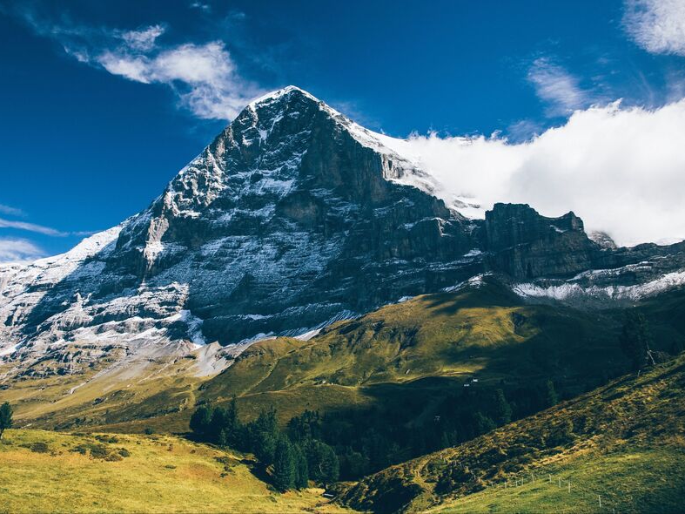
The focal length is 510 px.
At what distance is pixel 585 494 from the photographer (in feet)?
215

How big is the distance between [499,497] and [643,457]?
19.6 metres

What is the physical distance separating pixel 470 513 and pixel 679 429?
102ft

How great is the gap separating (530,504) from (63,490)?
220 ft

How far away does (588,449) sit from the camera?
273 ft

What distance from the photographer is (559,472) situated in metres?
78.7

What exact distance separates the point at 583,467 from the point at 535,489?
26.3 ft

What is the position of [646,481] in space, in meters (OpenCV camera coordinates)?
(35.83, 26.63, 64.27)

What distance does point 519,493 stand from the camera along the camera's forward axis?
74648mm

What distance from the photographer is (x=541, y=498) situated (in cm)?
6844

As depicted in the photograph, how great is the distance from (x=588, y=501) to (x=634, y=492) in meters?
4.97

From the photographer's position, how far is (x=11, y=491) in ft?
222

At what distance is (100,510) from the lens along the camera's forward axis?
6832cm

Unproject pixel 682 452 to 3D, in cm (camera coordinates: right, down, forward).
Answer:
(4238, 2449, 6822)

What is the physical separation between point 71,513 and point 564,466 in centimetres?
7116

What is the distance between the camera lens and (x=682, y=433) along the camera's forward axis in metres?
72.9

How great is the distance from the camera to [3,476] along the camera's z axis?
75.3 m

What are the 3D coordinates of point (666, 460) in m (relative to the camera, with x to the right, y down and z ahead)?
(40.17, 25.39, 67.80)
